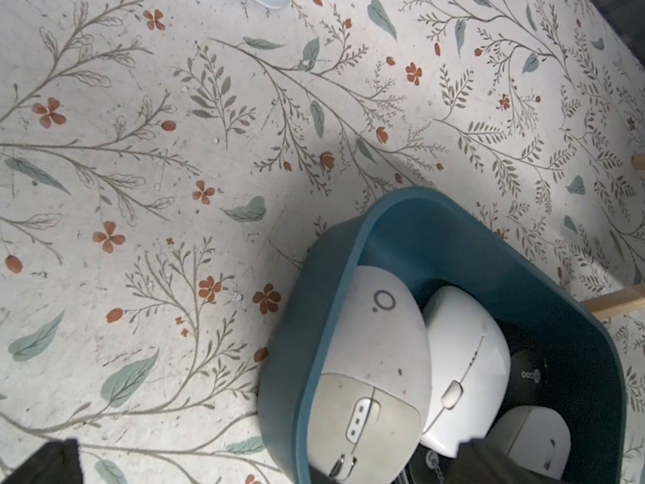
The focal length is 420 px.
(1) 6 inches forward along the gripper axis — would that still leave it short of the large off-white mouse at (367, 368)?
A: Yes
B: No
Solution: B
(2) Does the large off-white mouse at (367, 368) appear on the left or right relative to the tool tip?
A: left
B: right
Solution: B
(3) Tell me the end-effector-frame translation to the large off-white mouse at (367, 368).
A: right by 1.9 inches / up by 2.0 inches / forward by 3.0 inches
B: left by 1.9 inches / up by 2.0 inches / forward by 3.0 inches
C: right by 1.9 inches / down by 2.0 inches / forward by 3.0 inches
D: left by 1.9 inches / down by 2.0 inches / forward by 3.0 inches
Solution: C
